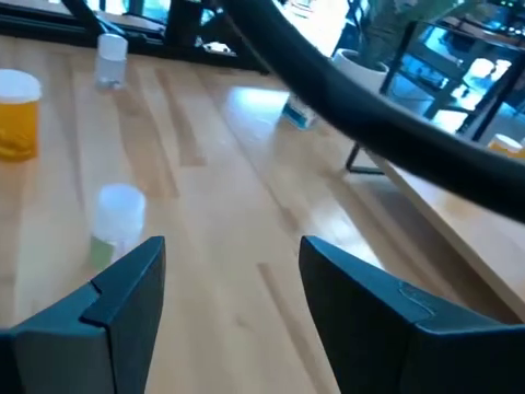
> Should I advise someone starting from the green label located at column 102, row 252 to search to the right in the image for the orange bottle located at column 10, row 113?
no
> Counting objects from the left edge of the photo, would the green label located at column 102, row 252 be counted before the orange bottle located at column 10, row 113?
no
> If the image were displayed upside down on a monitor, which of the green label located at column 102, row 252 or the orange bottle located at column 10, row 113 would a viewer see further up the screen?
the green label
